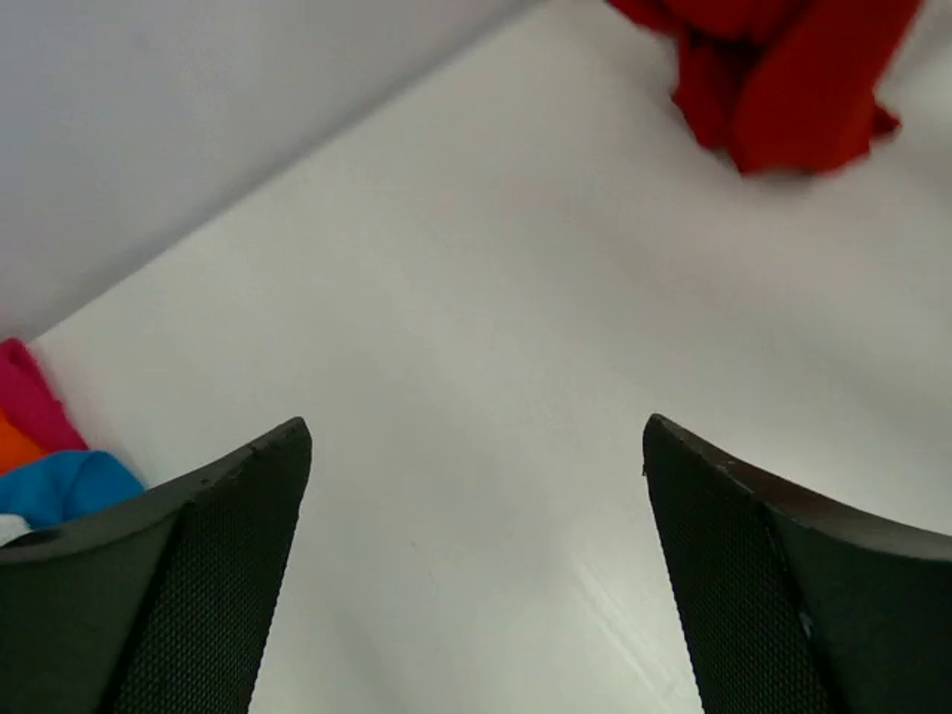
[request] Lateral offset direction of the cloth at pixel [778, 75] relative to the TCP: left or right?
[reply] Right.
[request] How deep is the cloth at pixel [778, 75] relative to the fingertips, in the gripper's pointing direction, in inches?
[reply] Approximately 14.4 in.
